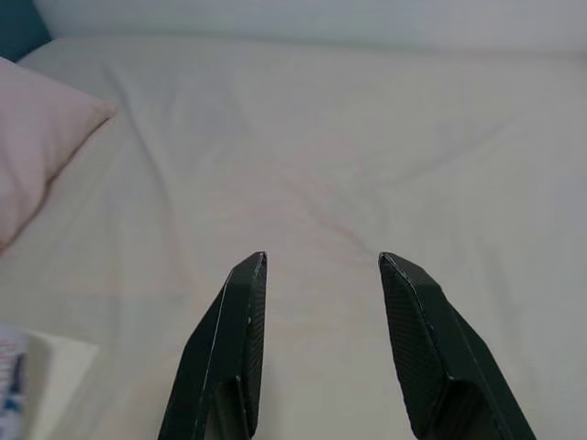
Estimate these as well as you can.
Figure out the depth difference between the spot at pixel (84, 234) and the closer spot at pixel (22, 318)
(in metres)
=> 0.080 m
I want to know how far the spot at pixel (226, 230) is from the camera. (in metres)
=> 0.482 m
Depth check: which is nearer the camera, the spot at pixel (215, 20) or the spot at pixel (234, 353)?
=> The spot at pixel (234, 353)
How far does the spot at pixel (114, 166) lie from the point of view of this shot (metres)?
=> 0.583 m
